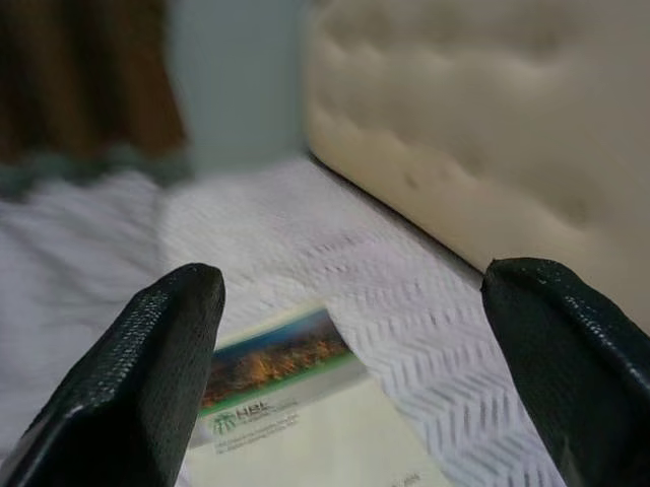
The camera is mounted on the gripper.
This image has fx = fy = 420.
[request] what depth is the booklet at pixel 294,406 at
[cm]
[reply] 43.8
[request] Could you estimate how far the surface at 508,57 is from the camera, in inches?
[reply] 19.0
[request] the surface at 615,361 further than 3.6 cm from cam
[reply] Yes
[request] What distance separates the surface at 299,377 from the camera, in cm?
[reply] 47.0
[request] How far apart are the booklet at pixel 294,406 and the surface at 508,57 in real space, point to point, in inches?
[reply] 18.3
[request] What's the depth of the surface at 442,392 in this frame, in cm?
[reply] 44.6
